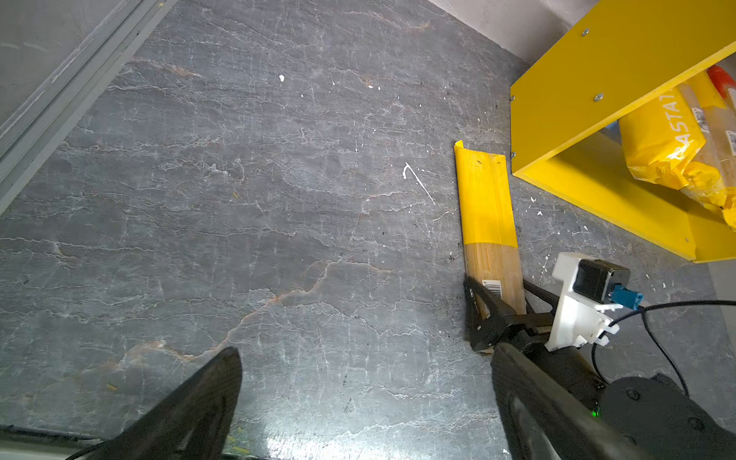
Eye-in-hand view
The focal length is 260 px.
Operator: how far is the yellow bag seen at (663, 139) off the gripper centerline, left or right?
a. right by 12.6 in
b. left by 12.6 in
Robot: a
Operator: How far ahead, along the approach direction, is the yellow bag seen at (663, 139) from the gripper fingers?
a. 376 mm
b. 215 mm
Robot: b
